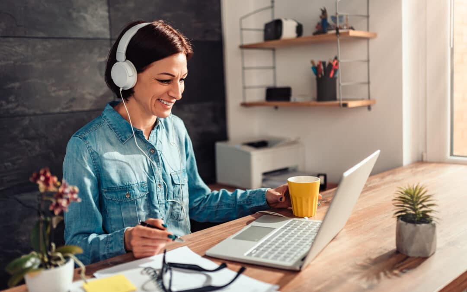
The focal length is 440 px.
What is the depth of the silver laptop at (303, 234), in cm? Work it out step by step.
Edges: (205, 253), (379, 155)
True span ~ 44.6 cm
Apparent span = sqrt((379 - 205)**2 + (253 - 155)**2) = 200 px
Distance = focal length * true span / apparent span = 440 * 44.6 / 200 = 98.1 cm
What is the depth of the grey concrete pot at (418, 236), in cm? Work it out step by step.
Edges: (395, 238), (436, 238)
True span ~ 8.7 cm
Apparent span = 436 - 395 = 41 px
Distance = focal length * true span / apparent span = 440 * 8.7 / 41 = 93.4 cm
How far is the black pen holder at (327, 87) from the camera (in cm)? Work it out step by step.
Edges: (326, 76), (326, 101)
True span ~ 12.3 cm
Apparent span = 101 - 76 = 25 px
Distance = focal length * true span / apparent span = 440 * 12.3 / 25 = 216.5 cm
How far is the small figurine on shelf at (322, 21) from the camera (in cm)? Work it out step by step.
Edges: (325, 7), (317, 34)
True span ~ 13.5 cm
Apparent span = sqrt((325 - 317)**2 + (34 - 7)**2) = 28 px
Distance = focal length * true span / apparent span = 440 * 13.5 / 28 = 212.1 cm
